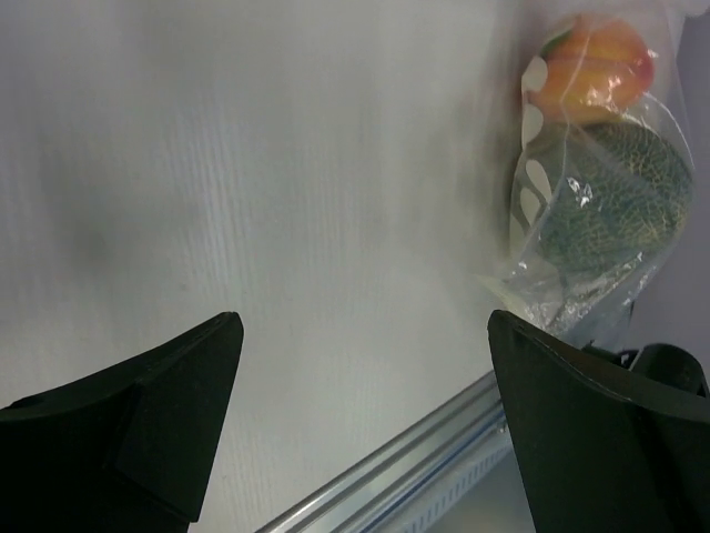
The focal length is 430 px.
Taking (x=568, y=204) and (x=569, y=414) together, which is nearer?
(x=569, y=414)

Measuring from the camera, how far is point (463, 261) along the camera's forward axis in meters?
0.342

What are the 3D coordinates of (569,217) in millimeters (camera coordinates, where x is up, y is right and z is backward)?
(37, 153, -316)

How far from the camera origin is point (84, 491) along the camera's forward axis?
69mm

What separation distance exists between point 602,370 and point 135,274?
0.549 ft

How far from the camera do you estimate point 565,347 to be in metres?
0.108

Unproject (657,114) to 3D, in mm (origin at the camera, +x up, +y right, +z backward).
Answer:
(110, 214, -309)

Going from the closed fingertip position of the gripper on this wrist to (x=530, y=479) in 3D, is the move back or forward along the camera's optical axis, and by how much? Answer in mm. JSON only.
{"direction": "back", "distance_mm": 35}

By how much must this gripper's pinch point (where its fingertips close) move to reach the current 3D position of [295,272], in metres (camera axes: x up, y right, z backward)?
(0.016, -0.036, -0.083)

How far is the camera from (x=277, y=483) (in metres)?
0.265

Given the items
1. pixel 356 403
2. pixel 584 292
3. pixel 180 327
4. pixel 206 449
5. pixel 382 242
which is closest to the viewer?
pixel 206 449

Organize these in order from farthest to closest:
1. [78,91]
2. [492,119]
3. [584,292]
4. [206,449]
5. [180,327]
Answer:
[584,292], [492,119], [180,327], [78,91], [206,449]

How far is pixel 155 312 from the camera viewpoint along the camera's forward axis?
0.608 ft

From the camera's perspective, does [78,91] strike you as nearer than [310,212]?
Yes

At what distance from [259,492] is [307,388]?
6.8cm

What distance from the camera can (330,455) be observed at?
0.293 metres

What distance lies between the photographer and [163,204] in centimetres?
17.6

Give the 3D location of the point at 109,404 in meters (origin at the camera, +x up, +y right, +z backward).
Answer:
(-0.024, -0.044, -0.075)

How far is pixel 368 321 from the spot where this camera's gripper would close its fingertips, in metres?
0.136

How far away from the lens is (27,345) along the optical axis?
6.13 inches

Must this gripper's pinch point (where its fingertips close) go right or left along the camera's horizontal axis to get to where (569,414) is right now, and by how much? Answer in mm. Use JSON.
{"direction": "right", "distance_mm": 44}

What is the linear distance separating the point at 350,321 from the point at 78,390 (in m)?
0.195

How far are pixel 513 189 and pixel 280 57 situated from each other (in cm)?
22.0

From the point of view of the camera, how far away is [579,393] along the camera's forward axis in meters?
0.087

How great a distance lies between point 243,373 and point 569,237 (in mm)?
251

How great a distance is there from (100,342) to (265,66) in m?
0.136

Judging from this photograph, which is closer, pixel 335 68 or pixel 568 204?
pixel 335 68
